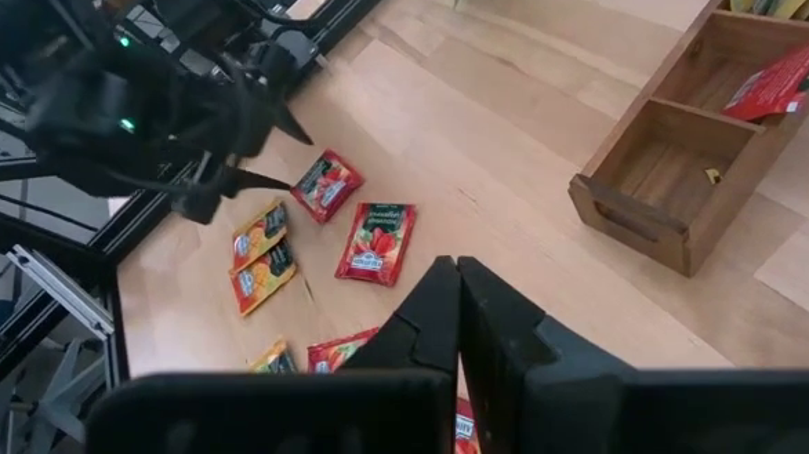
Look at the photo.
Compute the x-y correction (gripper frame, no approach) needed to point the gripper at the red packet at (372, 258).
5.5 centimetres left, 12.9 centimetres down
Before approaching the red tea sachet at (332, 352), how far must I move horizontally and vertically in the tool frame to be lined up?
8.5 centimetres left, 19.1 centimetres down
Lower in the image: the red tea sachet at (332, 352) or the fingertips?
the red tea sachet at (332, 352)
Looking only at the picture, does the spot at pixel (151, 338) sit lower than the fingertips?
yes
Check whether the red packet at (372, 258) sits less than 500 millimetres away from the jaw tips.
yes
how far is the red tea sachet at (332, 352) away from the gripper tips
29.6 centimetres
